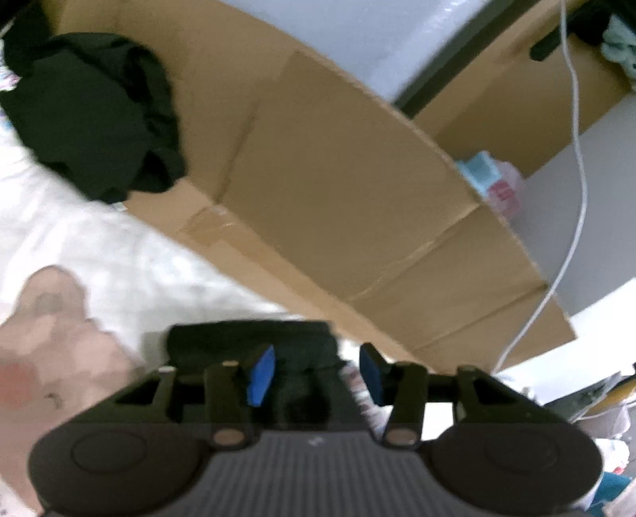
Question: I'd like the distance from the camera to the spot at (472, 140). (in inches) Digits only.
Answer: 17.7

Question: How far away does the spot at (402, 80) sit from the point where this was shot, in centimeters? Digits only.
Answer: 25.6

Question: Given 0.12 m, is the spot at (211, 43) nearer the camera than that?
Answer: No

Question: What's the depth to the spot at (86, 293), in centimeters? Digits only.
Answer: 19.7

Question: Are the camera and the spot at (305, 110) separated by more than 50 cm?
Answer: No

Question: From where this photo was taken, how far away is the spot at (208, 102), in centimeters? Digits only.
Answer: 26.4

